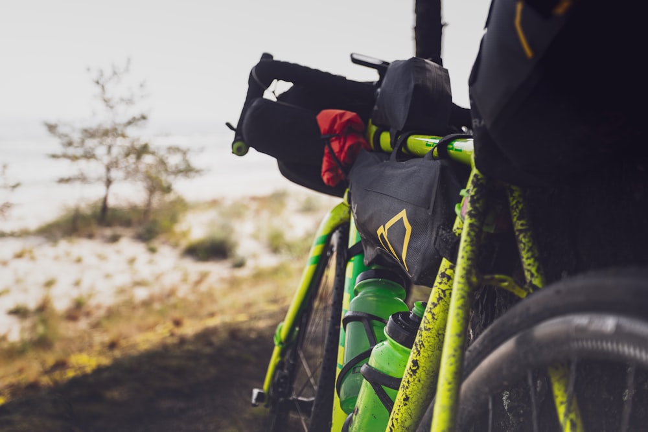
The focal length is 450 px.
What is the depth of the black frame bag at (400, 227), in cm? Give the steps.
Edges: (416, 158), (416, 285)
Physical size: about 26.1 cm
Size in pixels = 285 - 158 = 127 px
Depth = focal length * physical size / size in pixels = 450 * 26.1 / 127 = 92.5 cm
